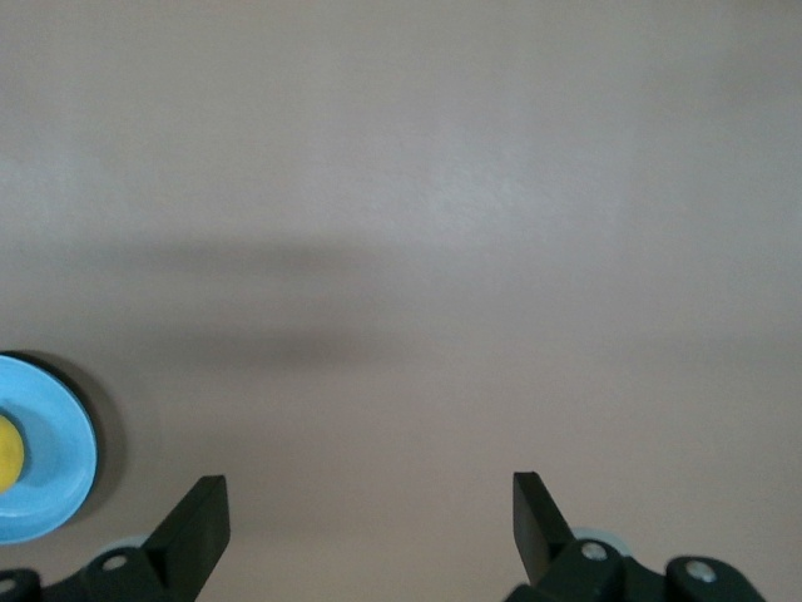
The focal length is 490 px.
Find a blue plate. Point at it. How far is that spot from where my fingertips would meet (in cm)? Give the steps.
Where the fingertips would meet: pixel (372, 479), depth ≈ 16.4 cm
Blue plate: pixel (54, 425), depth ≈ 49.2 cm
Ahead = object depth − fingertip depth = 49.2 − 16.4 = 32.8 cm
Right of the fingertips ≈ -34.7 cm
Down from the fingertips ≈ 6.6 cm
Straight-line distance = √(ahead² + right² + down²) = √(32.8² + (-34.7)² + 6.6²) = 48.2 cm
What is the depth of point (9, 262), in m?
0.475
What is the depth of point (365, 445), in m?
0.520
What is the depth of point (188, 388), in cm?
50.3
